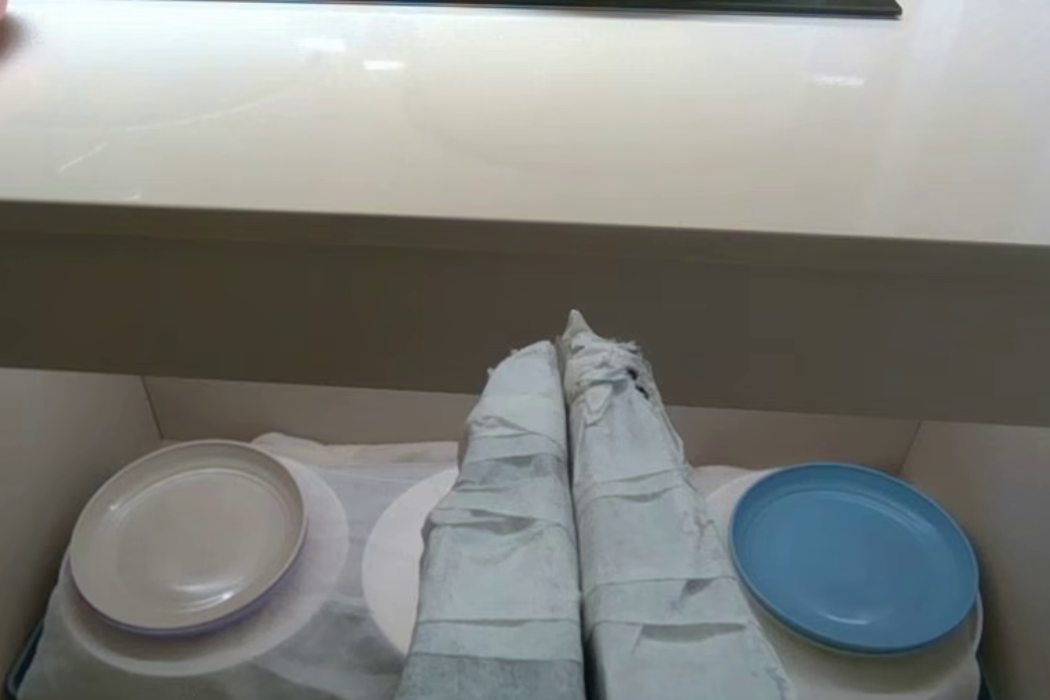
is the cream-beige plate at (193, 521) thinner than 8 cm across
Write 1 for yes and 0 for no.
0
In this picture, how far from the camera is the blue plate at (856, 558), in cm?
73.9
